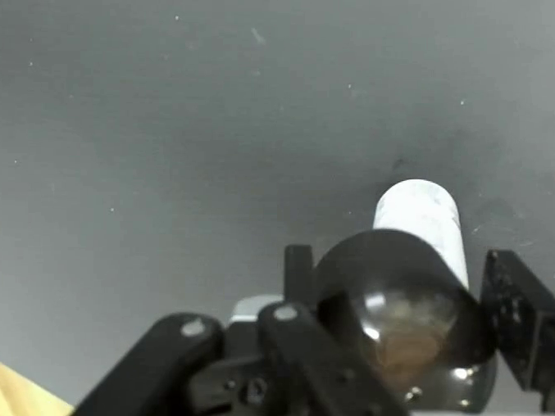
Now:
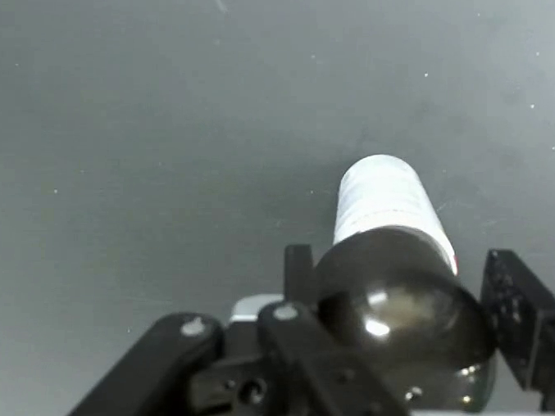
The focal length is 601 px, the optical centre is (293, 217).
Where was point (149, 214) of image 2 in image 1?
[198, 231]
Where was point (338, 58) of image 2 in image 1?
[375, 88]
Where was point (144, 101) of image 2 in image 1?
[190, 129]
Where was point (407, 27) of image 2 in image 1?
[443, 57]
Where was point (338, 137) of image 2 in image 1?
[375, 163]
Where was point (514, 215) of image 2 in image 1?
[551, 237]
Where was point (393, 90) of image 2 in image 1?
[430, 118]
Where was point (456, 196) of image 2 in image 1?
[492, 219]
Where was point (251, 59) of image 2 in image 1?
[289, 89]
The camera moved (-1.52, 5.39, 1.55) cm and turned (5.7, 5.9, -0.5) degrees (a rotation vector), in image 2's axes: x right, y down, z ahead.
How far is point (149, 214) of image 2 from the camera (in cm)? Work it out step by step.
Same point in image 1: (198, 231)
Lens distortion: small
Corrected for the turn = (198, 231) rotated by (-5.7, -5.9, 0.5) degrees = (132, 291)
Shift in y = 291 - 214 = 77 px
Pixels from centre = 291 - 217 = 74 px
Depth = (focal length * move down - pixels from centre * move ahead) / shift = (601 * 5.39 - 74 * 1.55) / 77 = (3239.39 - 114.7) / 77 = 3124.69 / 77 = 40.6 cm
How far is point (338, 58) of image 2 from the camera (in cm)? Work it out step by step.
Same point in image 1: (375, 88)
Lens distortion: small
Corrected for the turn = (375, 88) rotated by (-5.7, -5.9, 0.5) degrees = (313, 151)
Shift in y = 151 - 58 = 93 px
Pixels from centre = 151 - 217 = -66 px
Depth = (focal length * move down - pixels from centre * move ahead) / shift = (601 * 5.39 - (-66) * 1.55) / 93 = (3239.39 - (-102.3)) / 93 = 3341.69 / 93 = 35.9 cm
